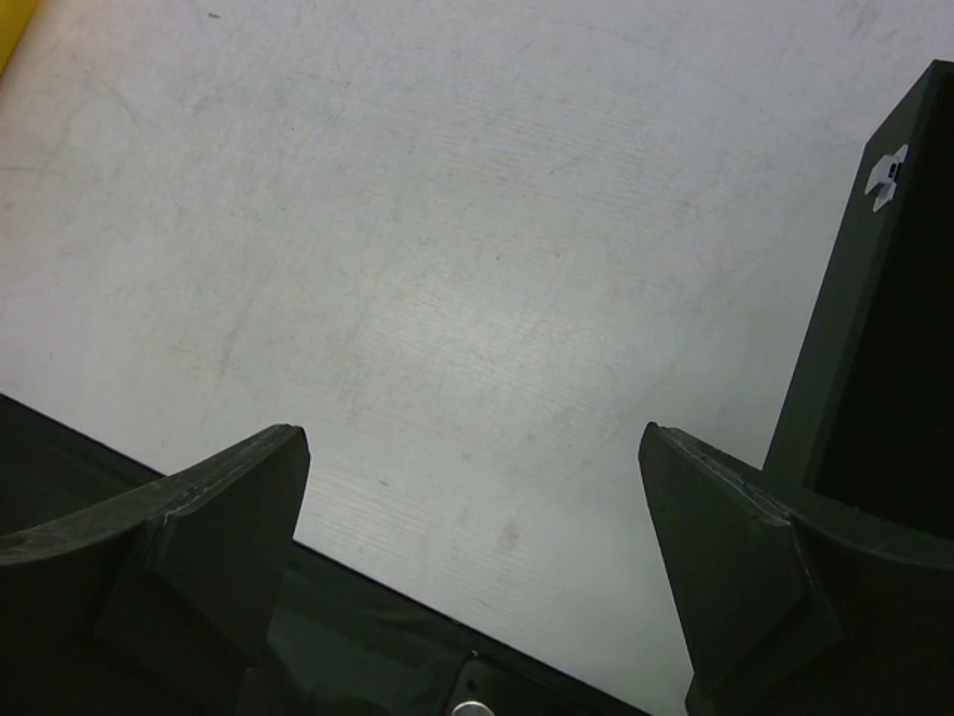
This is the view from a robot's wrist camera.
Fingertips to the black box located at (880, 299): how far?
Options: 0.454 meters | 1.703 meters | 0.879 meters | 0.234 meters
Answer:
0.234 meters
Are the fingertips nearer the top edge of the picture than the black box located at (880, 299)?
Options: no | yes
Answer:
no
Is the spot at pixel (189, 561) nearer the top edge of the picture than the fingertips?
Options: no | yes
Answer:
no
